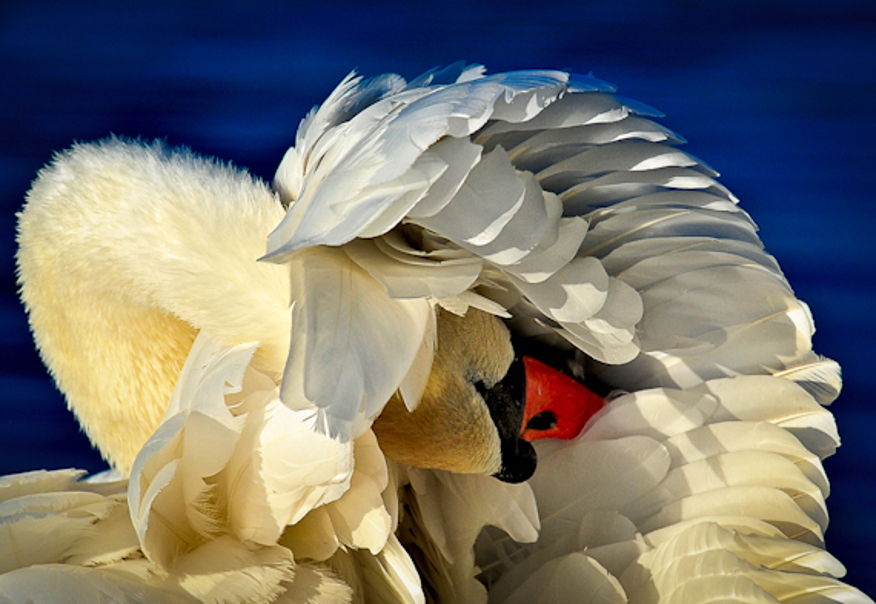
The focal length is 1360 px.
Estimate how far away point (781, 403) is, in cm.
87.9
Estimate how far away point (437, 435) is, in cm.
76.6
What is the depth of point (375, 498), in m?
0.714
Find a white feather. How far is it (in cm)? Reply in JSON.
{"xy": [348, 341], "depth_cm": 61.8}
